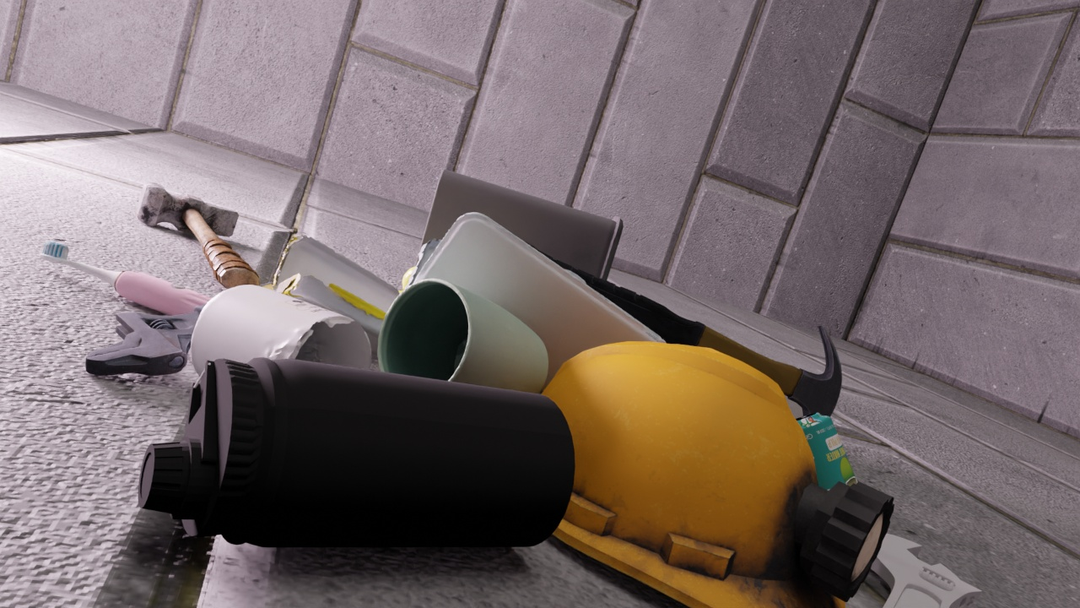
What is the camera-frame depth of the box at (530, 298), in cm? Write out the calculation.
Edges: (474, 211), (655, 341)
Physical size across the line of sight ≈ 18.9 cm
Size in the image = √((655 − 474)² + (341 − 211)²) = 223 px
Focal length ≈ 770 px
Distance from the camera = focal length × physical size / size in the image = 770 × 18.9 / 223 = 65.3 cm
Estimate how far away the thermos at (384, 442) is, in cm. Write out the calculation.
Edges: (145, 453), (574, 453)
Physical size across the line of sight ≈ 21.3 cm
Size in the image = 574 − 145 = 429 px
Distance from the camera = focal length × physical size / size in the image = 770 × 21.3 / 429 = 38.2 cm
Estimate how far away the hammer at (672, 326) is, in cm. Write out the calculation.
Edges: (541, 251), (835, 404)
Physical size across the line of sight ≈ 30.9 cm
Size in the image = √((835 − 541)² + (404 − 251)²) = 331 px
Distance from the camera = focal length × physical size / size in the image = 770 × 30.9 / 331 = 71.9 cm
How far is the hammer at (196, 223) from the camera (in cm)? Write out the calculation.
Edges: (144, 188), (259, 280)
Physical size across the line of sight ≈ 17.0 cm
Size in the image = √((259 − 144)² + (280 − 188)²) = 147 px
Distance from the camera = focal length × physical size / size in the image = 770 × 17.0 / 147 = 89.0 cm
